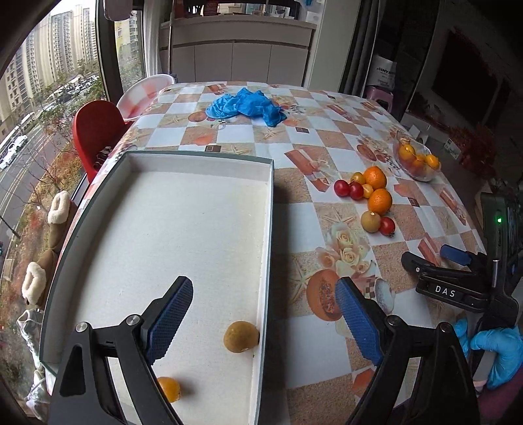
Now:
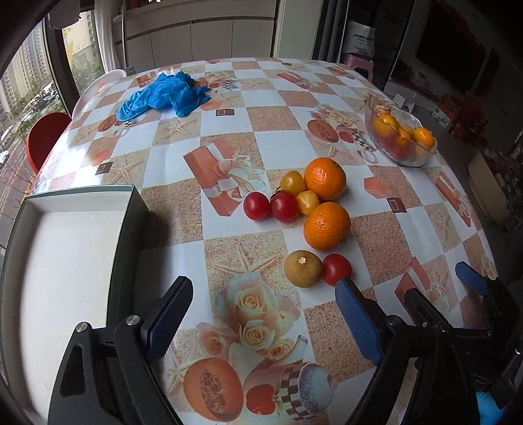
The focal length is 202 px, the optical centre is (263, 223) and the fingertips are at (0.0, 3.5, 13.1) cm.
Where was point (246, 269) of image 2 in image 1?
[339, 220]
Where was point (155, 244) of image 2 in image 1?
[279, 201]
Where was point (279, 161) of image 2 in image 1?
[345, 167]
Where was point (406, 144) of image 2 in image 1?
[420, 164]
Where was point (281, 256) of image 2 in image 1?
[356, 217]
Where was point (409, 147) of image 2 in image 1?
[421, 167]
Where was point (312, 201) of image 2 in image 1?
[370, 189]
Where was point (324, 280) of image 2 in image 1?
[380, 232]
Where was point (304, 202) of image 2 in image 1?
[365, 189]
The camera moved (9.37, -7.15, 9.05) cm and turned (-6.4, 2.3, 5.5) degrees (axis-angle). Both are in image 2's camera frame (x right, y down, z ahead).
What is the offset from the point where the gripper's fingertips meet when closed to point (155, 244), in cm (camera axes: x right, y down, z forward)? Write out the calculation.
In image 1: (279, 201)
Lens distortion: too large to triangulate
Depth ≈ 14.7 cm
Right of the camera ≈ -8.8 cm
Down from the camera ≈ 1.7 cm
Offset = (right, down, depth) - fingertips = (-8.8, 1.7, 14.7) - (0.0, 3.5, 13.1) = (-8.8, -1.8, 1.6) cm
Between the fingers? no
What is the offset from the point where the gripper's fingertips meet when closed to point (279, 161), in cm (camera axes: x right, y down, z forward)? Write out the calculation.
In image 1: (345, 167)
Lens distortion: too large to triangulate
Depth ≈ 20.2 cm
Right of the camera ≈ 1.7 cm
Down from the camera ≈ -6.5 cm
Offset = (right, down, depth) - fingertips = (1.7, -6.5, 20.2) - (0.0, 3.5, 13.1) = (1.7, -10.0, 7.1) cm
Between the fingers? no
